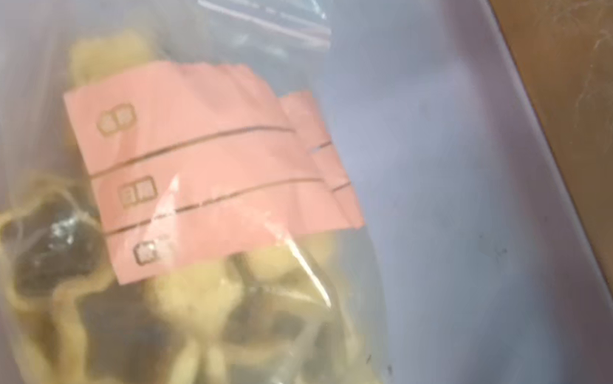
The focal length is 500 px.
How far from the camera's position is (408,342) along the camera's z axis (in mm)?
176

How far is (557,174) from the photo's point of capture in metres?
0.22

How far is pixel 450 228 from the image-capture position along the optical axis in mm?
193

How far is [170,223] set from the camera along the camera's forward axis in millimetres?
99

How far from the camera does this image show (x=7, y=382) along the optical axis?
0.12 metres

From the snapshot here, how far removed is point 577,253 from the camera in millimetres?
205

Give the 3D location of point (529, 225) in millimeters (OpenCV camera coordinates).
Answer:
(74, 13, 208)

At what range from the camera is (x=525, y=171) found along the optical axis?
0.684 feet

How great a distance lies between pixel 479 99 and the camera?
21.1 centimetres

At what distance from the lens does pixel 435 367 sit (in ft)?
0.59

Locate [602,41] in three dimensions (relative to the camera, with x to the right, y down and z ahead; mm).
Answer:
(108, -53, 246)

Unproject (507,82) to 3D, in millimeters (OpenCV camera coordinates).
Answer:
(65, -34, 210)
